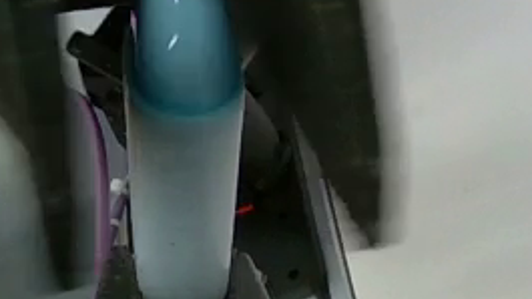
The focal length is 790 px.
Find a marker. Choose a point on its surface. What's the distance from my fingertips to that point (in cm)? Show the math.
Where the fingertips would meet: at (193, 274), depth ≈ 14.9 cm
Marker: at (181, 67), depth ≈ 8.5 cm
Forward = object depth - fingertip depth = 8.5 - 14.9 = -6.4 cm
Right of the fingertips ≈ 0.0 cm
Down from the fingertips ≈ -3.1 cm
Distance = sqrt(forward^2 + right^2 + down^2) = sqrt((-6.4)^2 + 0.0^2 + (-3.1)^2) = 7.1 cm
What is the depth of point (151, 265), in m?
0.111
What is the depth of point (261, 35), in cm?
10.8
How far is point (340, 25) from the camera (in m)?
0.077
